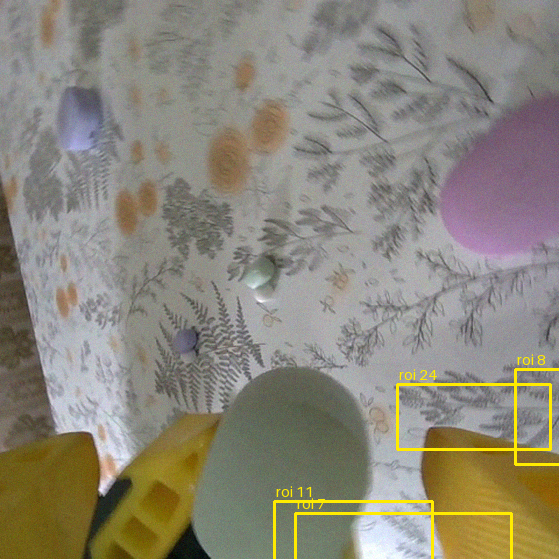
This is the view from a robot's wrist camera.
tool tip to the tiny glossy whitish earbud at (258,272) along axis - 6.9 inches.
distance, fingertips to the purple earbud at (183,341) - 10.1 inches.
